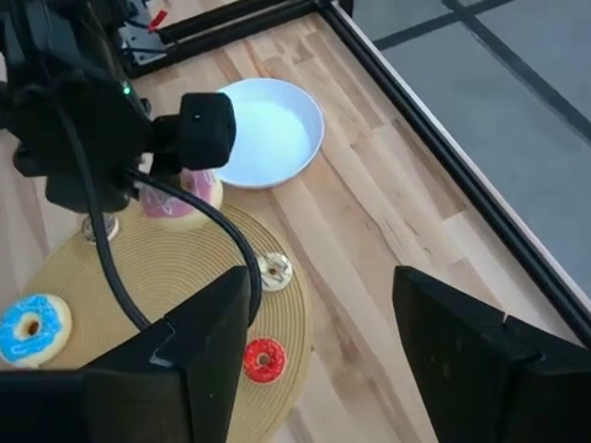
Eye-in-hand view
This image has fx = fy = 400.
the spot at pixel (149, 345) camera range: 64 mm
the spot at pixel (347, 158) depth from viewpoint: 578 mm
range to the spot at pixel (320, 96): 632 mm
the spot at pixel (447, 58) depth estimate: 1844 mm
